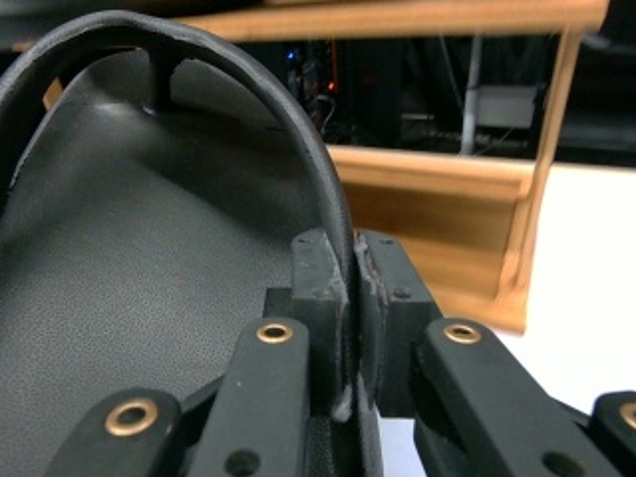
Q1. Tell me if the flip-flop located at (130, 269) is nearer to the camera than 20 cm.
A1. Yes

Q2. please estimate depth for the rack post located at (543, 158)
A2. The camera is 25.2 cm from the rack post located at (543, 158).

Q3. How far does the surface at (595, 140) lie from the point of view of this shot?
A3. Its depth is about 109.4 cm.

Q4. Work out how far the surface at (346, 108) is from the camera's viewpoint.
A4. About 206.4 cm.

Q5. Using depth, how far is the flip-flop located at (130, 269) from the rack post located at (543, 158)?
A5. Approximately 22.8 cm.

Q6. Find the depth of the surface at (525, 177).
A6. Approximately 43.5 cm.

